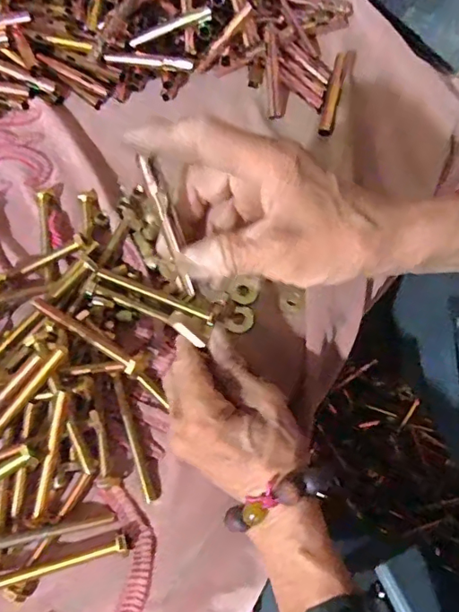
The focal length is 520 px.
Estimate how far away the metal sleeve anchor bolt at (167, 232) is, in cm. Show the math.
Edges: (145, 156), (192, 297)
True span ≈ 8.5 cm
Apparent span = √((192 - 145)² + (297 - 156)²) = 149 px
Depth = focal length · true span / apparent span = 520 · 8.5 / 149 = 29.7 cm
